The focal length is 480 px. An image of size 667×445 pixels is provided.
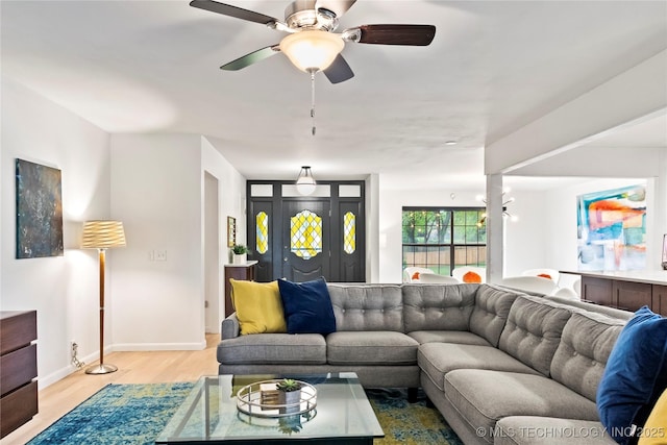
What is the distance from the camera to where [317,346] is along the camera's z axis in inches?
140

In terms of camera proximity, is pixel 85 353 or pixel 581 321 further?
pixel 85 353

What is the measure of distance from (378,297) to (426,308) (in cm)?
42

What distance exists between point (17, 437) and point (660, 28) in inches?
177

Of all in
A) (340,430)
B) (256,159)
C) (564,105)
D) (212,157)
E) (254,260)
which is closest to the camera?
(340,430)

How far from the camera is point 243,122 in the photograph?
4848mm

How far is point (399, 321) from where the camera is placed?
409 centimetres

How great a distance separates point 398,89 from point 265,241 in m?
6.37

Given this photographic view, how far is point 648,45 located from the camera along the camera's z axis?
294cm

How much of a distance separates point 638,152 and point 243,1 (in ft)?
18.2

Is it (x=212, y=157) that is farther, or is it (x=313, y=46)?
(x=212, y=157)

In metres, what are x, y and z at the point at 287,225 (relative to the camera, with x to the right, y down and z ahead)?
(-0.93, 0.06, 9.71)

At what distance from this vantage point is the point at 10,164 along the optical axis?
11.5 feet

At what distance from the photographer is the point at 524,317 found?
3.18 meters

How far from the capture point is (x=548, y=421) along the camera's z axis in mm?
2025

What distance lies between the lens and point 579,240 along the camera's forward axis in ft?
31.1

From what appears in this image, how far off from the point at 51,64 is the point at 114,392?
2.48m

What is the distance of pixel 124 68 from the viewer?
10.7ft

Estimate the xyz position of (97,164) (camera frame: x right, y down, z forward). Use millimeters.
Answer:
(-2442, -604, 5008)

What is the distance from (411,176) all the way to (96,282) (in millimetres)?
5759

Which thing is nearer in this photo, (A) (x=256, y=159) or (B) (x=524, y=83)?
(B) (x=524, y=83)

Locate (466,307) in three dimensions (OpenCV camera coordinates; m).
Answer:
(1.15, 0.74, 4.18)

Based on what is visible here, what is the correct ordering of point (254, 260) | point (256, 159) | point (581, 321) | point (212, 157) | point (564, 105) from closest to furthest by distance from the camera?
point (581, 321) < point (564, 105) < point (212, 157) < point (256, 159) < point (254, 260)
